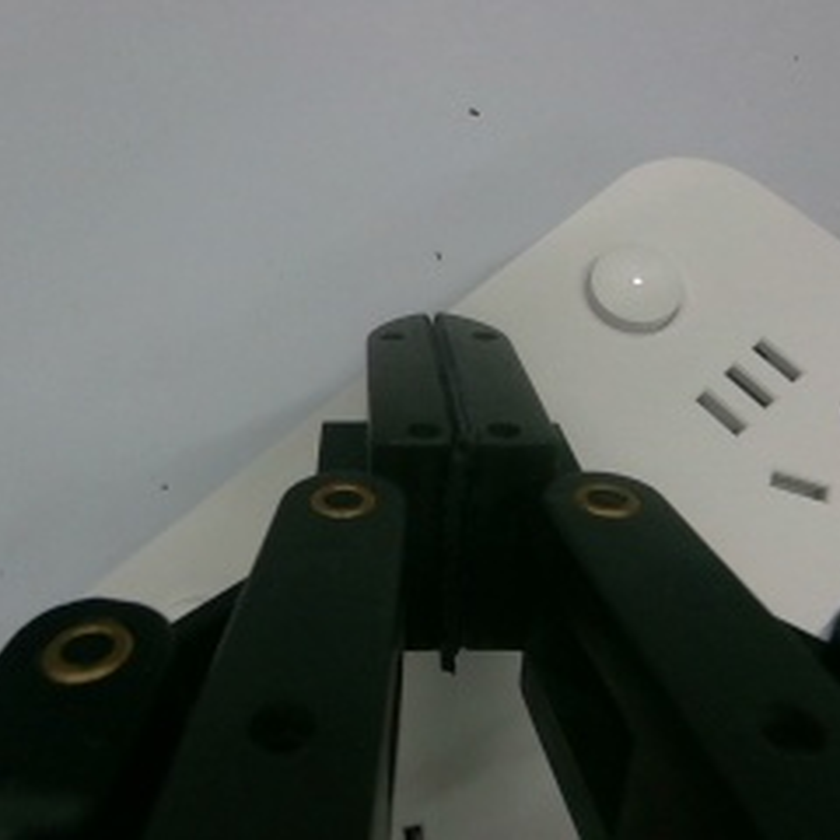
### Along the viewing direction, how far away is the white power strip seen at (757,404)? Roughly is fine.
The camera is separated from the white power strip seen at (757,404) by 4 inches.

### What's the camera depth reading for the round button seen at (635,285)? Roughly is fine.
Along the camera's viewing axis, the round button seen at (635,285) is 5 inches out.

